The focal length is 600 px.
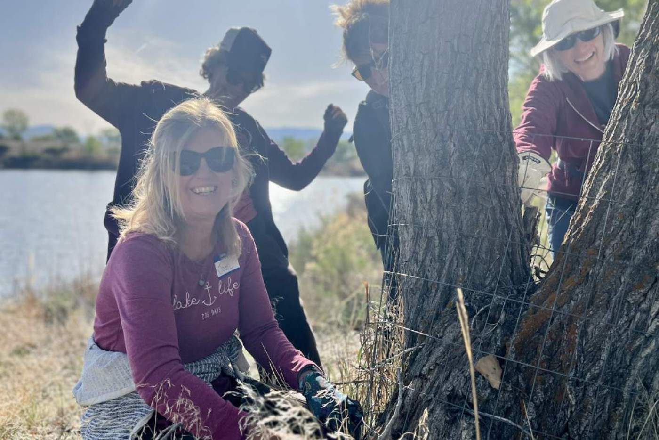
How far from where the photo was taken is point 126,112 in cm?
313

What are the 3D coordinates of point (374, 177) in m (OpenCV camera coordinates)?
(0.24, -0.22, 3.18)

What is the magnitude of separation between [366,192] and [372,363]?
1167 millimetres

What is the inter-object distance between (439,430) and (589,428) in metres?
0.49

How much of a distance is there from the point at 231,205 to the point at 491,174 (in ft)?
3.59

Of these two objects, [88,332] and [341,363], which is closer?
[341,363]

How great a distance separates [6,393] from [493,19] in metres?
3.95

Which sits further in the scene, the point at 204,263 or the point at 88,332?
the point at 88,332

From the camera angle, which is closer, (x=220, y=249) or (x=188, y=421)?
(x=188, y=421)

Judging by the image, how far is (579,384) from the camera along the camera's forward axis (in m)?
2.02

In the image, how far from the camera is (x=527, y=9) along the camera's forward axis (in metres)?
11.2

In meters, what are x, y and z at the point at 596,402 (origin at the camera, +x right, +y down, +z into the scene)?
(0.89, 0.61, 2.00)

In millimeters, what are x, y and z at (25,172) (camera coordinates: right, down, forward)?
(-24879, -3906, 48969)

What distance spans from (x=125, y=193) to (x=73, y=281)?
7485mm

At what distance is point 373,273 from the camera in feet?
25.5

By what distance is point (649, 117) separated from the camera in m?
2.03

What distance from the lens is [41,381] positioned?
210 inches

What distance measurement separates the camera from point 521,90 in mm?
9016

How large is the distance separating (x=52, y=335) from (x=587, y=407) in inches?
287

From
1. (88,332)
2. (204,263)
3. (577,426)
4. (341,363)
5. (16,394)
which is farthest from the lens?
(88,332)

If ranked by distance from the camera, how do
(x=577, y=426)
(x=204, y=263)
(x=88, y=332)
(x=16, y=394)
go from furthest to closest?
(x=88, y=332), (x=16, y=394), (x=204, y=263), (x=577, y=426)

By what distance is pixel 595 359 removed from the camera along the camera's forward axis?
6.59 feet

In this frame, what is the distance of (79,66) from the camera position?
2.90m
